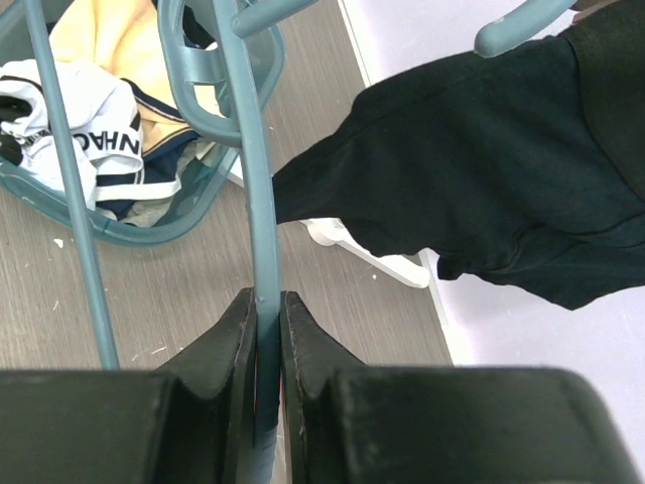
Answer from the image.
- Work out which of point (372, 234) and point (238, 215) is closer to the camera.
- point (372, 234)
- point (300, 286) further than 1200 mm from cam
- no
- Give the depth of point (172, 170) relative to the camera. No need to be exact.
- roughly 457 mm
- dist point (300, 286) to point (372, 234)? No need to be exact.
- roughly 278 mm
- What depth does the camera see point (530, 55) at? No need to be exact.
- roughly 161 mm
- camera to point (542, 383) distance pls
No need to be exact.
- roughly 36 mm
